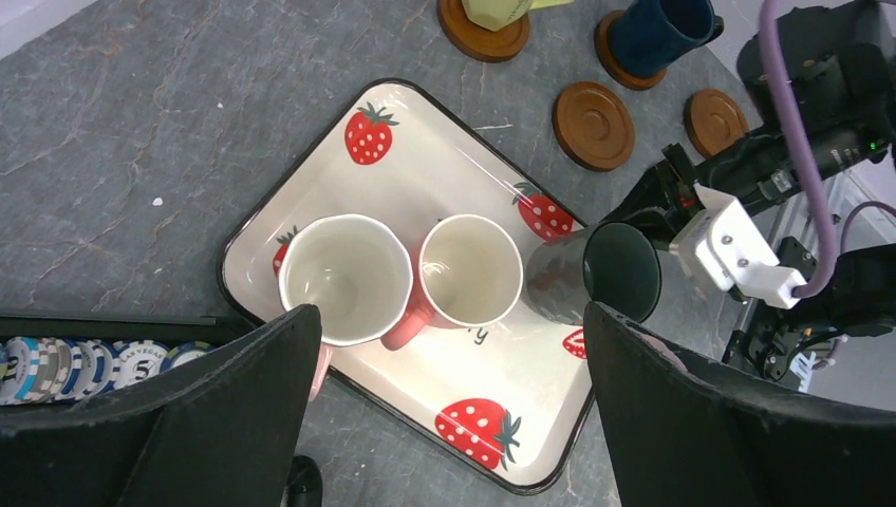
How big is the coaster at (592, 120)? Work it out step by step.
True span: about 10.8 cm
Edge pixels: (572, 84), (613, 168)
Apparent span = sqrt((613 - 572)^2 + (168 - 84)^2) = 93 px
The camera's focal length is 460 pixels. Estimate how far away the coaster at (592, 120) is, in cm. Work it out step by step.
Distance from the camera = focal length * true span / apparent span = 460 * 10.8 / 93 = 53.4 cm
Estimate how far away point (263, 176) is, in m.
0.39
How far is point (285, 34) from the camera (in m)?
0.43
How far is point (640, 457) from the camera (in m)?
0.10
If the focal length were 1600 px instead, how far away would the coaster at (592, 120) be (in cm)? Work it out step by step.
Distance from the camera = focal length * true span / apparent span = 1600 * 10.8 / 93 = 185.8 cm
